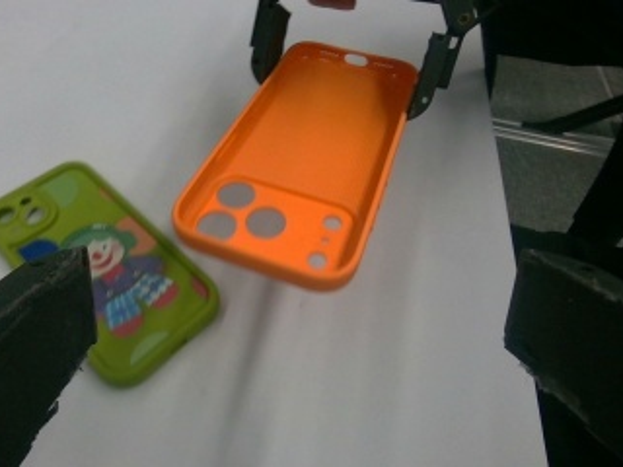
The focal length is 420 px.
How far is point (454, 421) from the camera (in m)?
0.215
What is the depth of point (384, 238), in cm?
28.1
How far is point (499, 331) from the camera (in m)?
0.246
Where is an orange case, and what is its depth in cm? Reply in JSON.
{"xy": [275, 209], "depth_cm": 18.4}
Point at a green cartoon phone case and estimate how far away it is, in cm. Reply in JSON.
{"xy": [63, 211], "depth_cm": 26.3}
